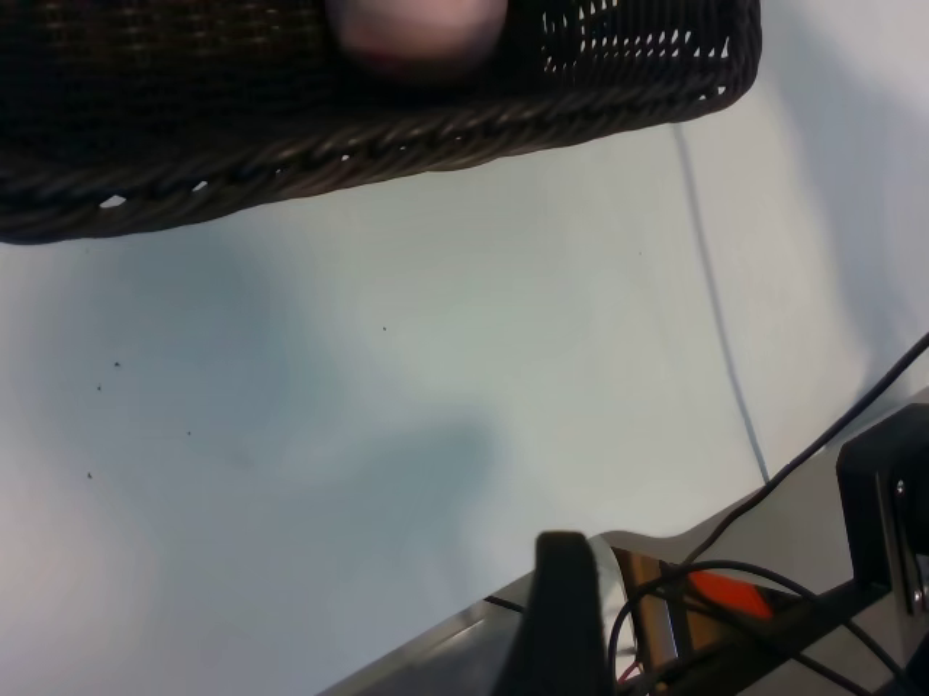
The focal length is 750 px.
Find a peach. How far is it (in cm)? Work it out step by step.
Location: (418, 28)
Edges: (338, 43), (495, 43)
Span in the image = 495 − 338 = 157 px
Real span ≈ 5.8 cm
Depth = focal length × real span ÷ span in the image = 750 × 5.8 ÷ 157 = 27.7 cm
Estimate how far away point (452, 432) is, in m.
0.316
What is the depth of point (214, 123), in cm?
24.6
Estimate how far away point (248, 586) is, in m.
0.273
